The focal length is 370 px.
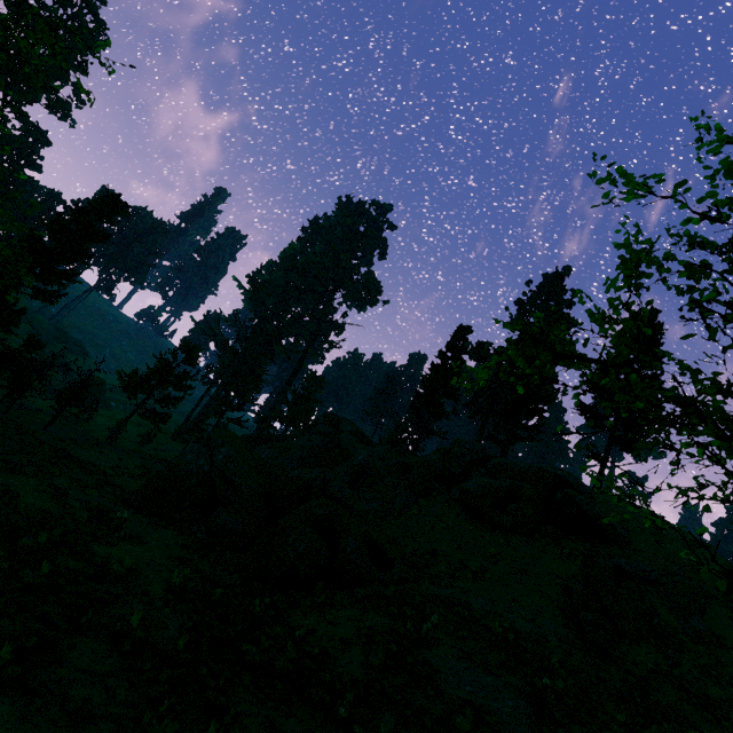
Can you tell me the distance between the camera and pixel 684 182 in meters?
3.30

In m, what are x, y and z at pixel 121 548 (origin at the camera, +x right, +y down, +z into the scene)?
(-7.89, 5.86, 11.83)

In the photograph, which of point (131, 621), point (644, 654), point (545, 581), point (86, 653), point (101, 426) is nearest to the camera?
point (86, 653)

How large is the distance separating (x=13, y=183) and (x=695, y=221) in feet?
340

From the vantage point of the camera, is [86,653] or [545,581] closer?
[86,653]

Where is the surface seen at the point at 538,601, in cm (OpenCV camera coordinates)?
(698, 954, 1485)

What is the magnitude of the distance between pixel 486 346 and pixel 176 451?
48.5 m

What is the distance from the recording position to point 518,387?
5.42m

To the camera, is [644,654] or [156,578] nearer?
[156,578]

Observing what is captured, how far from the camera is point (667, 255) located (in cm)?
350

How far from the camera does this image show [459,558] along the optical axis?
57.9 feet

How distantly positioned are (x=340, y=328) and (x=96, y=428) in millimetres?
37785

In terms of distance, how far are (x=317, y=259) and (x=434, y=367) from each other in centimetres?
3585

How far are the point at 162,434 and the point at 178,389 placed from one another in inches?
1163

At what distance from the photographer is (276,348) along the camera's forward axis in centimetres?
7394

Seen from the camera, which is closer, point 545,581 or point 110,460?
point 545,581

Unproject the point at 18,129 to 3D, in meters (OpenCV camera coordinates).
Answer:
(-66.27, -45.09, 69.88)

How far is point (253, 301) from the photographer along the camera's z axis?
3024 inches

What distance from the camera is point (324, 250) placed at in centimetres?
7350

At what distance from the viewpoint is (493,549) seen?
18.0 meters

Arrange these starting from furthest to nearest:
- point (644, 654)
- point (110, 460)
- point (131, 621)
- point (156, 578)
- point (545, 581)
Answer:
point (110, 460) → point (545, 581) → point (644, 654) → point (156, 578) → point (131, 621)

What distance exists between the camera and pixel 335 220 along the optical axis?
72.8m

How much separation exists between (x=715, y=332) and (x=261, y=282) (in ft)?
252
